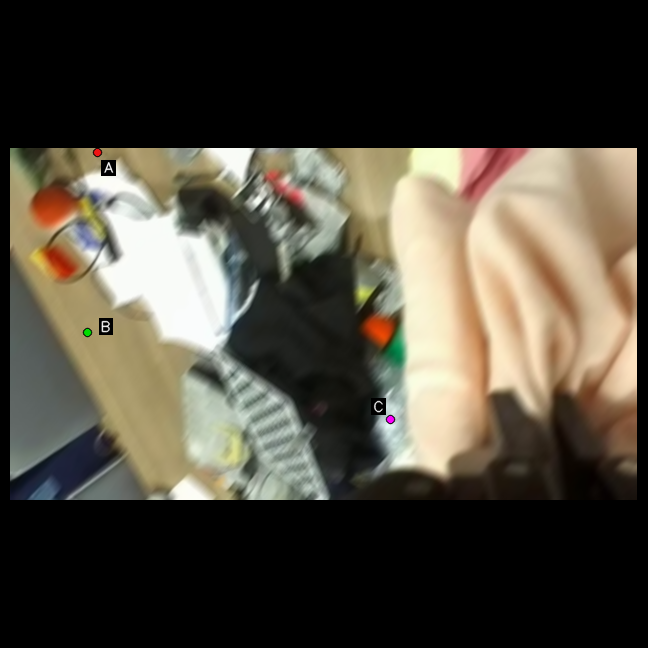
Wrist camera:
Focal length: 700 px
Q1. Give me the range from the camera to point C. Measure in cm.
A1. The camera is 106 centimeters from point C.

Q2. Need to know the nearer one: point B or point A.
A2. Point A is nearer.

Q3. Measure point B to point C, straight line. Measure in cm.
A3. approx 88 centimeters

